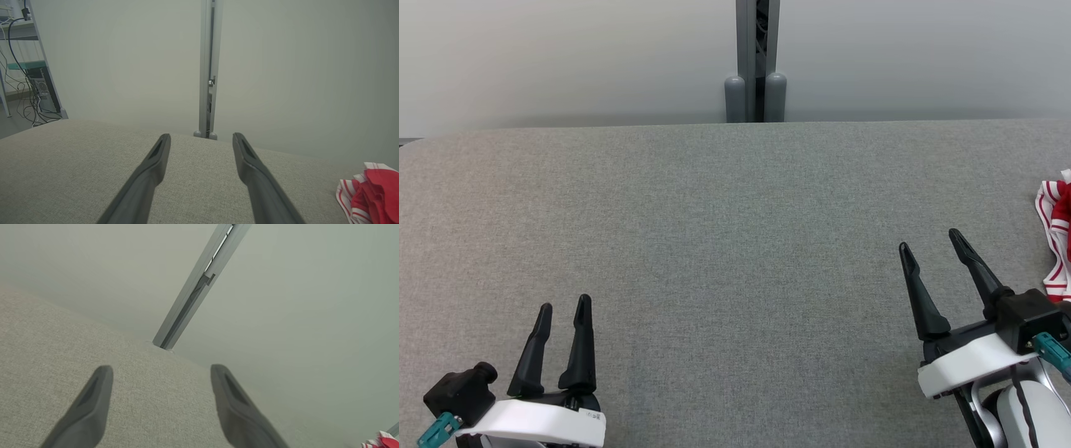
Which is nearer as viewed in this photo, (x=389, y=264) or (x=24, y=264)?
(x=24, y=264)

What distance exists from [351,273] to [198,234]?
46.4 cm

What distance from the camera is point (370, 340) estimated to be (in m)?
0.881

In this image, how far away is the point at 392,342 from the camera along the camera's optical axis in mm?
897

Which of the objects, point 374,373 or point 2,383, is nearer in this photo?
point 2,383

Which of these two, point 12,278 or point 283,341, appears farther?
point 283,341

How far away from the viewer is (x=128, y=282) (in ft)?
2.164

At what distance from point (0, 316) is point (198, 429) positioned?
27.4cm

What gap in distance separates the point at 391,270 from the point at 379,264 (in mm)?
47

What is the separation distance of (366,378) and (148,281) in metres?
0.849

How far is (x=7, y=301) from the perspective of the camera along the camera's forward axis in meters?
0.303

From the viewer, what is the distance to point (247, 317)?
77.9 centimetres

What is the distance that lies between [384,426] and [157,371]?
114.7cm

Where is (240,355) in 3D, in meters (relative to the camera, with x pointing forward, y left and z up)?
(0.835, -0.135, -0.067)

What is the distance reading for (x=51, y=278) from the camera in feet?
2.009

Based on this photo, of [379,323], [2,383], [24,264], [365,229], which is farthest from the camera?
[379,323]

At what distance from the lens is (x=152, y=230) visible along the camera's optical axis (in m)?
0.618

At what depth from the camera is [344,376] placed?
3.056 ft

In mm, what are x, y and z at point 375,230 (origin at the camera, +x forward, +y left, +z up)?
(729, -470, 283)

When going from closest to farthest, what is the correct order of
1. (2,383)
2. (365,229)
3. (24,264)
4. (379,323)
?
1. (2,383)
2. (24,264)
3. (365,229)
4. (379,323)

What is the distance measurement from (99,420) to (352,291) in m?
0.880

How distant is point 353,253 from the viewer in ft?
2.450

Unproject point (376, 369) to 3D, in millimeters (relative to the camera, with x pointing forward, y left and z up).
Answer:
(937, -623, -120)
